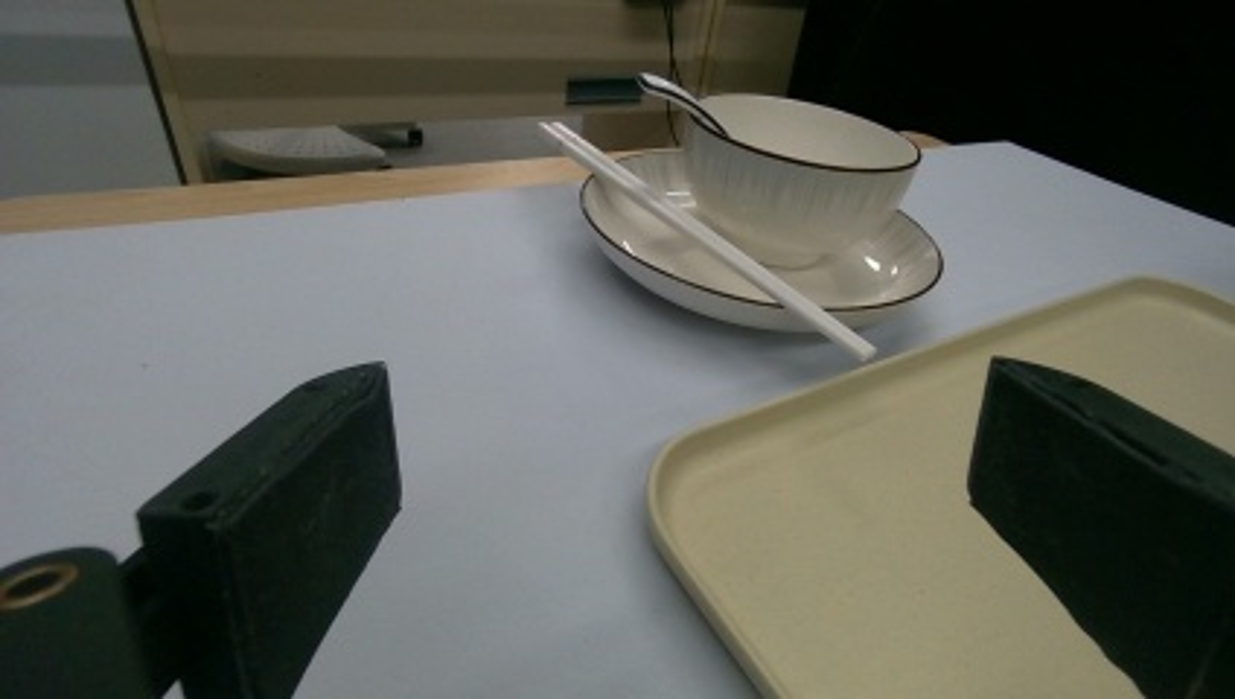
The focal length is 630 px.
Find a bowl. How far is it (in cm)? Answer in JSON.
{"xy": [805, 173], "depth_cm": 26.7}
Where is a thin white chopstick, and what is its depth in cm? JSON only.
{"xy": [697, 231], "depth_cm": 29.0}
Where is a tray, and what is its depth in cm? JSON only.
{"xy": [860, 586], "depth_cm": 18.2}
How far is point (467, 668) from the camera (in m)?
0.152
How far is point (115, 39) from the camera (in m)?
1.012
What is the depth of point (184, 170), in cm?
118.9
